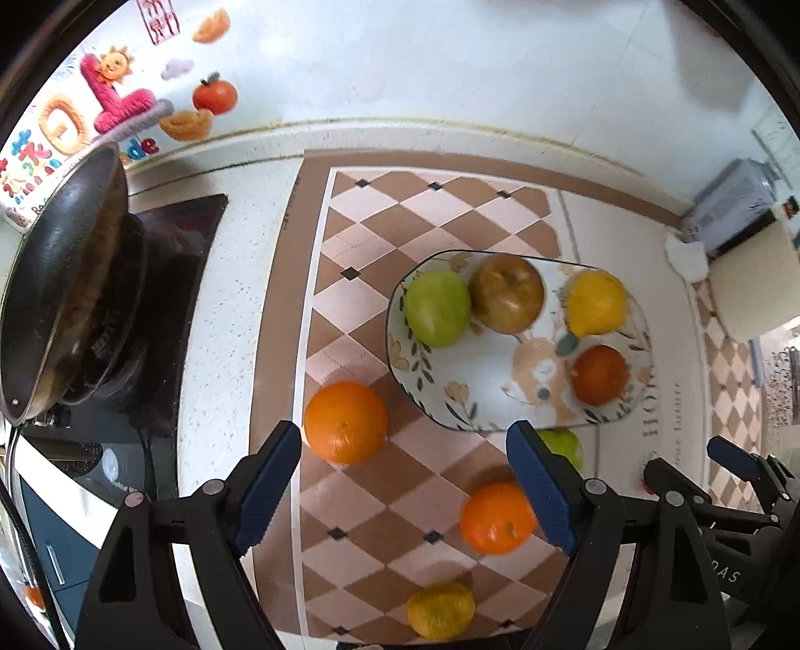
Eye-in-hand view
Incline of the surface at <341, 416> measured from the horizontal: 10°
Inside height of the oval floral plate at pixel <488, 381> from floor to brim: 0.8 inches
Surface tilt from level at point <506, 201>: 0°
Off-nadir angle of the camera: 17°
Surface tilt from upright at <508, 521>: 82°
